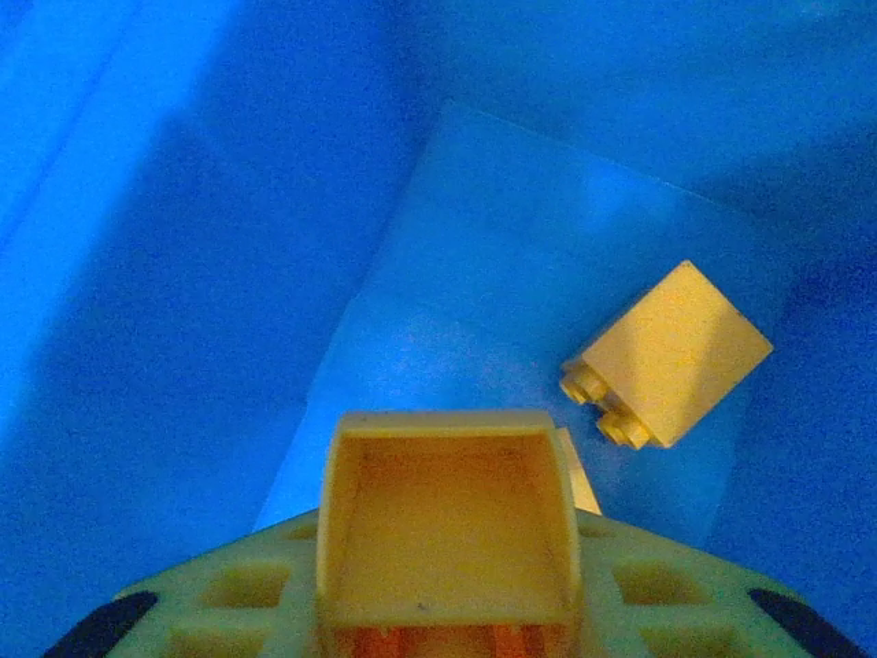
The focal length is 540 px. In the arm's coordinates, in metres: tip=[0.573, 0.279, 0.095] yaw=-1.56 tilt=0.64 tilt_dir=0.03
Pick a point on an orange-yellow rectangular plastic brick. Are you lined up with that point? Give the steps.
Orange-yellow rectangular plastic brick: at (446, 510)
Where the gripper would land if lowered straight down: (448, 533)
Error right in the picture ≈ -0.001 m
Error up in the picture ≈ 0.006 m
Picture right, in the arm's axes = (cos(yaw), sin(yaw)) = (cos(-1.56), sin(-1.56)) = (0.011, -1.000)
Picture up, in the arm's axes = (-sin(yaw), cos(yaw)) = (1.000, 0.011)
Move = error right · picture right + error up · picture up = -0.001 · (0.011, -1.000) + 0.006 · (1.000, 0.011) = (0.006, 0.001) m
Target = tip + move = (0.573, 0.279) + (0.006, 0.001) = (0.579, 0.280) m
Distance to move = √(0.006² + 0.001²) = 0.006 m
Lined up (within 0.02 m)? 0.006 < 0.02, so yes
